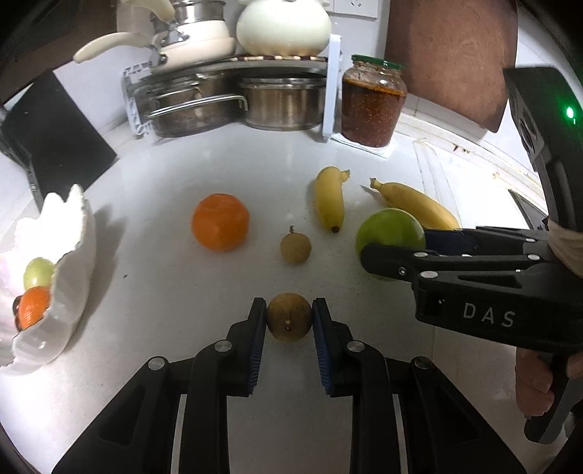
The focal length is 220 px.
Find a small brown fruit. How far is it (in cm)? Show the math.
Pixel: (288, 310)
Opposite edges: (289, 292), (289, 342)
Apparent size = 342 - 292 = 50 px
Actual size: about 2.6 cm
Distance from the camera = focal length * actual size / apparent size = 220 * 2.6 / 50 = 11.4 cm
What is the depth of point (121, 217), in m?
0.20
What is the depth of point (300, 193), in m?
0.23
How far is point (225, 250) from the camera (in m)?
0.17
